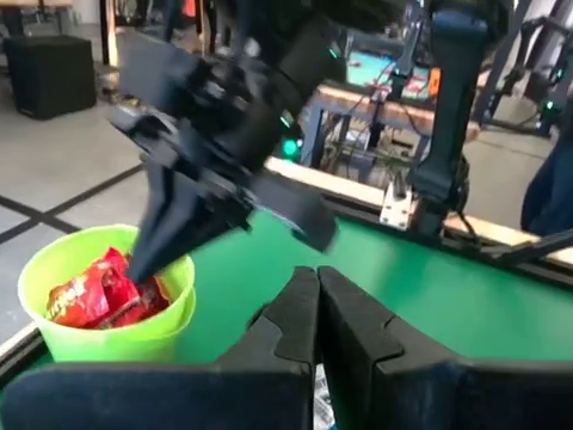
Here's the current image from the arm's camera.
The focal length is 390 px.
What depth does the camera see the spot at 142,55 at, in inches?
7.8
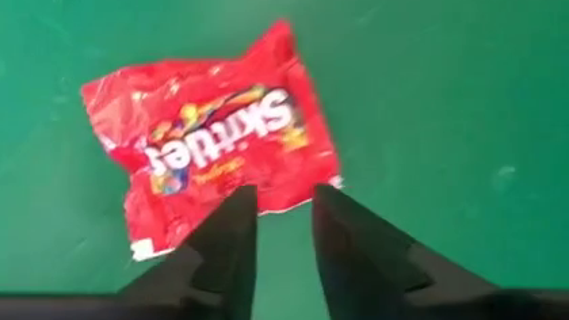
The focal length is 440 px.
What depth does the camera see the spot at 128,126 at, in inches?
6.3
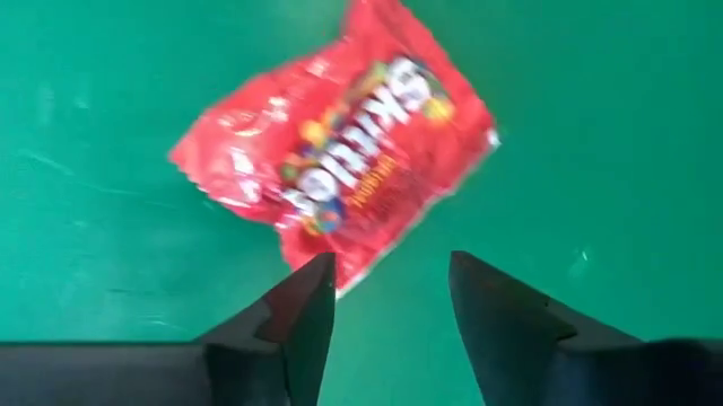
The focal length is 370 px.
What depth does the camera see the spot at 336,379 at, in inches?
5.8
